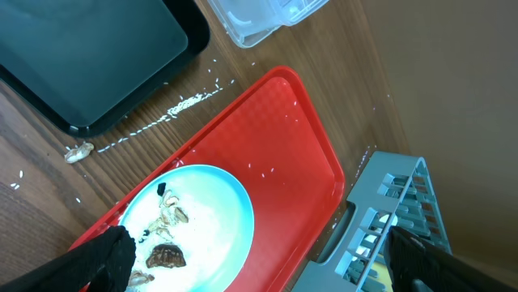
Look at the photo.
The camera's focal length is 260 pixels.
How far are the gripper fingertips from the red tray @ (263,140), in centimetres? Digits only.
31.6
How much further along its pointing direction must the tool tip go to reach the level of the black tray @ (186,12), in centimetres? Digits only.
26.6
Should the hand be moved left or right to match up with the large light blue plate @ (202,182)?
left
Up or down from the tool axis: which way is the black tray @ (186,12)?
up
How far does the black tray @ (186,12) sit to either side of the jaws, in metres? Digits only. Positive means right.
-0.083
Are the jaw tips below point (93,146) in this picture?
yes
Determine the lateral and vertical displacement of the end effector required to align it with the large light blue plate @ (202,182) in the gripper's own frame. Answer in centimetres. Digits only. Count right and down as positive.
[-7.2, 11.7]
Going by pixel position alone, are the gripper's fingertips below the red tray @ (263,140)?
yes
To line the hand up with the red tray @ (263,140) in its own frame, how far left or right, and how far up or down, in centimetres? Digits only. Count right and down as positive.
[0.7, 9.9]
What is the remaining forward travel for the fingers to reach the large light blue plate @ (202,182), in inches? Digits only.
8.4
